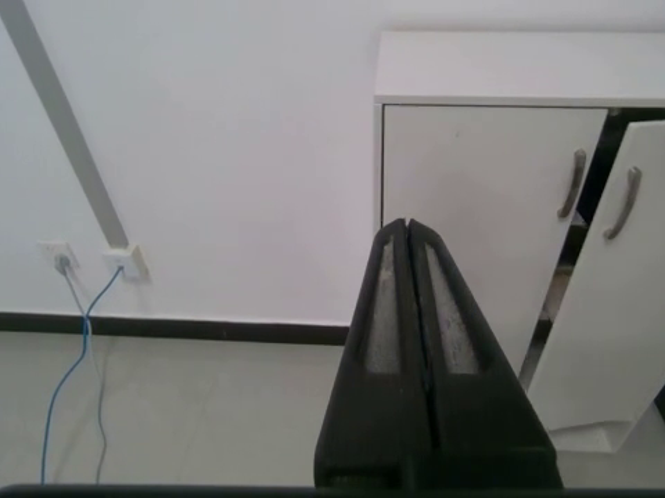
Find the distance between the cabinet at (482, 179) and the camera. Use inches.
23.2
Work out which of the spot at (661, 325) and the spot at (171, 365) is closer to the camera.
spot at (661, 325)
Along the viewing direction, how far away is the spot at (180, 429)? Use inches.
45.8
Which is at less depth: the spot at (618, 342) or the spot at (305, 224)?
spot at (618, 342)
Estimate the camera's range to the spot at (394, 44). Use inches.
27.5
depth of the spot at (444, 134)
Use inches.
21.8
